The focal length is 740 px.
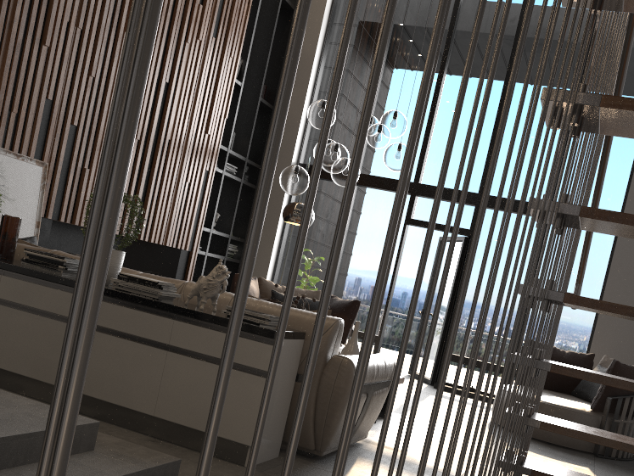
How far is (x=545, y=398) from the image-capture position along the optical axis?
6.70 meters

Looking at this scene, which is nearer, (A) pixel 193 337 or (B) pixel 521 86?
(A) pixel 193 337

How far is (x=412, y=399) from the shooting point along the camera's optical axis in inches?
300

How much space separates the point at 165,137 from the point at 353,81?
3366 millimetres

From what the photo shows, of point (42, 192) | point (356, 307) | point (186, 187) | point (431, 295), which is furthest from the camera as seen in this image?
point (186, 187)

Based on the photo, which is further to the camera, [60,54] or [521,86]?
[521,86]

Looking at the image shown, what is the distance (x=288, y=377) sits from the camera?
3869 mm

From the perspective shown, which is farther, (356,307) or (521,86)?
(521,86)

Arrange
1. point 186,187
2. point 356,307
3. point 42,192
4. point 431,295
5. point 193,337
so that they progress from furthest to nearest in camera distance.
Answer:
point 186,187
point 356,307
point 42,192
point 193,337
point 431,295

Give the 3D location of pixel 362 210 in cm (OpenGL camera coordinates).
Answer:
(62, 35, -1008)

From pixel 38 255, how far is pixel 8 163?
199 cm

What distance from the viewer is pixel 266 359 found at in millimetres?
3621

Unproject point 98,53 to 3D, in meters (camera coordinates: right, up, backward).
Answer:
(-1.90, 1.59, -6.79)

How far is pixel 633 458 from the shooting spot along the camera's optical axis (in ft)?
21.9

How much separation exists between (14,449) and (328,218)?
7.88m

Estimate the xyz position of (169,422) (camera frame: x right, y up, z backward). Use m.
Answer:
(-0.77, -0.95, -3.79)

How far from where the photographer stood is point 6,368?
4171 millimetres

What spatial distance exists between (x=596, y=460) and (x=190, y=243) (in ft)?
16.4

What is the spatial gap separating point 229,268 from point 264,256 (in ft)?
1.74

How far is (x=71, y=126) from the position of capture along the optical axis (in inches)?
262

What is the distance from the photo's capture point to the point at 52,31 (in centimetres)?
630

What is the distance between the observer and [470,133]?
1007 millimetres

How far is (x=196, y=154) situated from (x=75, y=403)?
27.7ft
